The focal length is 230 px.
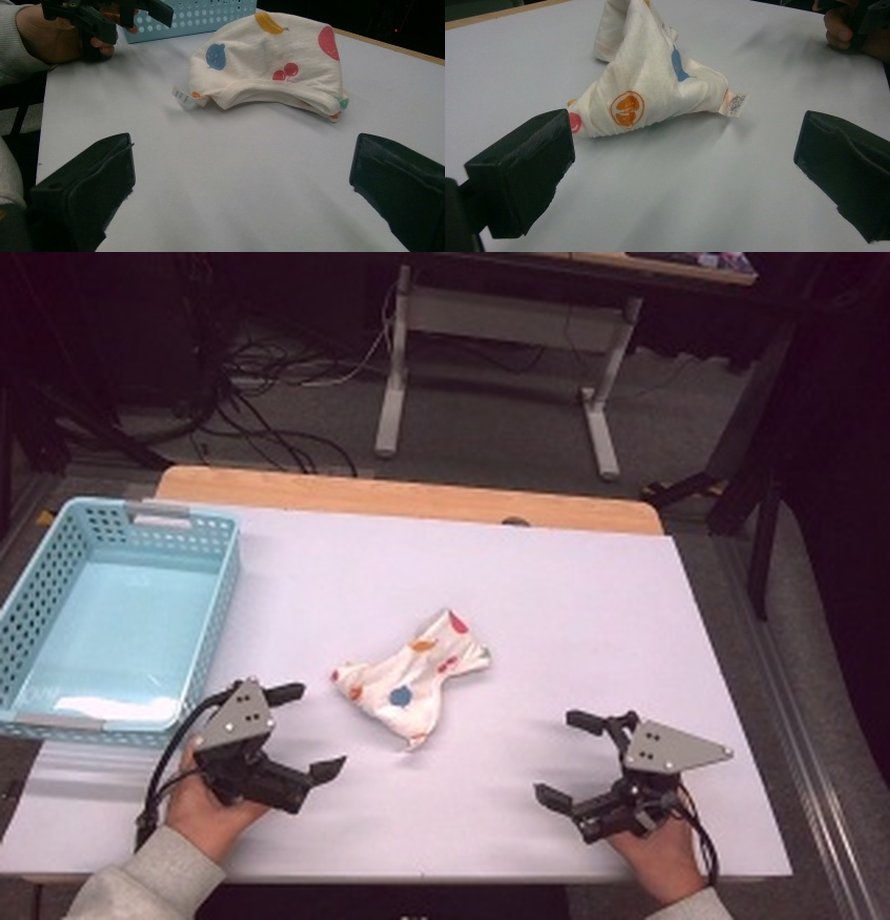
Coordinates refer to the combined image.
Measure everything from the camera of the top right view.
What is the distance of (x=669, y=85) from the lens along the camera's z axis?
15.4cm

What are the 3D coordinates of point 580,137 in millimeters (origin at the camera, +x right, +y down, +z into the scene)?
(-65, 8, 169)

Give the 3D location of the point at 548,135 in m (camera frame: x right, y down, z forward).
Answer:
(-0.038, 0.003, 0.073)

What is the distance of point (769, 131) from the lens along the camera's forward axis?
0.629ft

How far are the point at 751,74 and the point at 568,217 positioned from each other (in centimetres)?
23.7

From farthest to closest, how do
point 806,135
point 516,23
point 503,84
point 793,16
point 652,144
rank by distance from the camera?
1. point 793,16
2. point 516,23
3. point 503,84
4. point 652,144
5. point 806,135

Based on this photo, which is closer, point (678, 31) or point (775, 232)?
point (775, 232)

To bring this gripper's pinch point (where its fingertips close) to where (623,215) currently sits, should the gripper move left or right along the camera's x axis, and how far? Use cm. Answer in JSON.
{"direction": "left", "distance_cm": 3.5}

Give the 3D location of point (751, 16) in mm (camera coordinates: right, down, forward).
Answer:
(159, -207, 426)

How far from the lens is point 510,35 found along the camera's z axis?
304mm

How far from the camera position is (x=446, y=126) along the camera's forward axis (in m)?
0.17

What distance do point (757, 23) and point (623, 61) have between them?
342 mm

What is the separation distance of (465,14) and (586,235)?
5.934 ft

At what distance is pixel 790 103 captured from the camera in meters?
0.23

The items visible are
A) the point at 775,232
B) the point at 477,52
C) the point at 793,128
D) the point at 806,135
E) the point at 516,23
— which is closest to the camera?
the point at 806,135

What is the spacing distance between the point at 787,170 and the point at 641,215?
0.353 feet

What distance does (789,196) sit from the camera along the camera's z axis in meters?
0.14

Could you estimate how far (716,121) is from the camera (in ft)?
0.65

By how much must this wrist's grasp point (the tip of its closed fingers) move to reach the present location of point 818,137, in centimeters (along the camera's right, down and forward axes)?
(4.0, 0.2, -3.6)

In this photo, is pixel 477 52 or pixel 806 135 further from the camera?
pixel 477 52

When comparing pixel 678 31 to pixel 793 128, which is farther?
pixel 678 31

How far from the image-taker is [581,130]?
160 millimetres

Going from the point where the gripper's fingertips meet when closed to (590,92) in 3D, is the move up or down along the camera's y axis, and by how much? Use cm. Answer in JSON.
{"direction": "up", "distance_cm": 2.5}

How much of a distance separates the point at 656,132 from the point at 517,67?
0.18m

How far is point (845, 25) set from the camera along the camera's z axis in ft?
0.99

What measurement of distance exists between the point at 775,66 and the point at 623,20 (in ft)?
0.63

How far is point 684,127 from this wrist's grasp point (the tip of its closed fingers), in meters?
0.08
